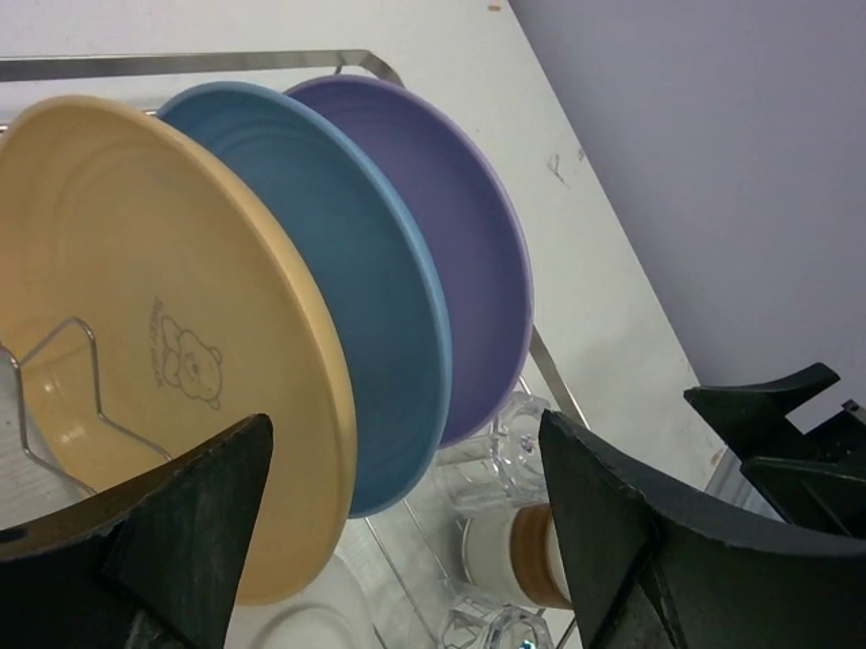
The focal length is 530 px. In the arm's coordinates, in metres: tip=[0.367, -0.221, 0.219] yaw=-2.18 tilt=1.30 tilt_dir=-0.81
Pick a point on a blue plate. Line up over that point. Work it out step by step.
Blue plate: at (347, 222)
Where the gripper would land: (370, 429)
Offset right in the picture ≈ -0.007 m
Offset up in the picture ≈ 0.082 m
Picture right, in the arm's axes = (cos(yaw), sin(yaw)) = (cos(-2.18), sin(-2.18)) = (-0.572, -0.820)
Picture up, in the arm's axes = (-sin(yaw), cos(yaw)) = (0.820, -0.572)
Move = offset right * picture right + offset up * picture up = -0.007 * (-0.572, -0.820) + 0.082 * (0.820, -0.572) = (0.071, -0.041) m
Target = tip + move = (0.367, -0.221) + (0.071, -0.041) = (0.438, -0.262) m
Length of the move = sqrt(0.071^2 + (-0.041)^2) = 0.082 m
Lined up to begin with (within 0.02 m)? 0.082 >= 0.02, so no
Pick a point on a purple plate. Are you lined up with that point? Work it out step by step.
Purple plate: at (452, 192)
Where the gripper would land: (370, 429)
Offset right in the picture ≈ 0.039 m
Offset up in the picture ≈ 0.112 m
Picture right, in the arm's axes = (cos(yaw), sin(yaw)) = (cos(-2.18), sin(-2.18)) = (-0.572, -0.820)
Picture up, in the arm's axes = (-sin(yaw), cos(yaw)) = (0.820, -0.572)
Move = offset right * picture right + offset up * picture up = 0.039 * (-0.572, -0.820) + 0.112 * (0.820, -0.572) = (0.070, -0.096) m
Target = tip + move = (0.367, -0.221) + (0.070, -0.096) = (0.437, -0.317) m
Length of the move = sqrt(0.070^2 + (-0.096)^2) = 0.119 m
Lined up (within 0.02 m)? 0.119 >= 0.02, so no
